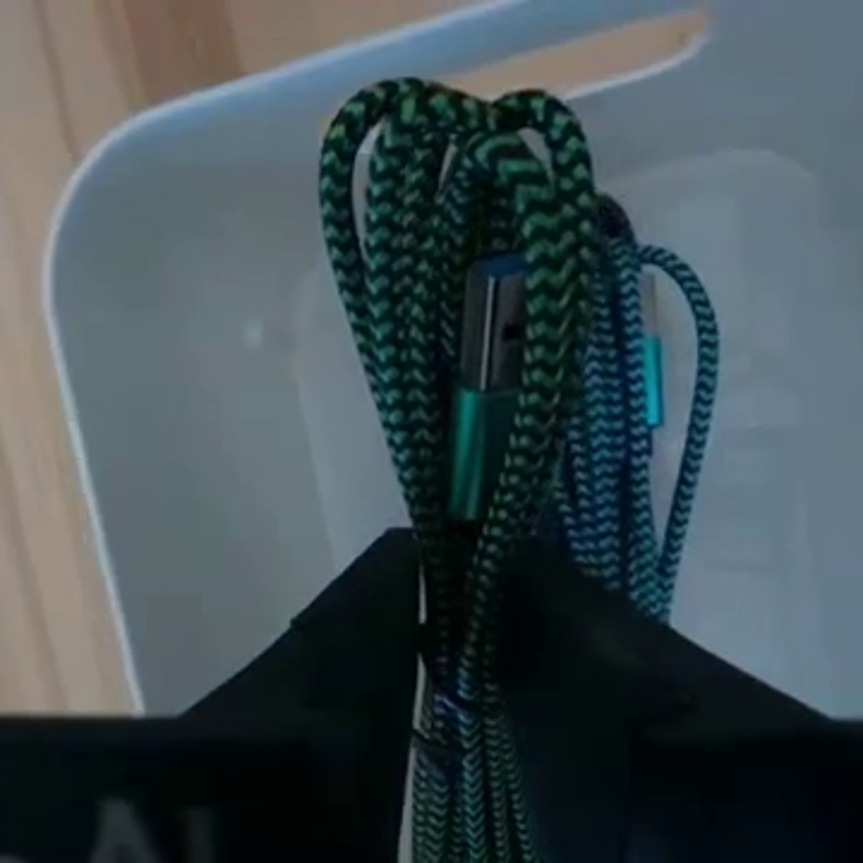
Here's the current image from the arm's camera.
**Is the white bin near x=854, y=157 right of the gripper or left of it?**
Right.

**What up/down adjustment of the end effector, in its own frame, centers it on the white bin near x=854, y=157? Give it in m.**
Up: 0.056 m.

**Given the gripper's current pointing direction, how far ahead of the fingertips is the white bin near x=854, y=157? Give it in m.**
0.065 m.

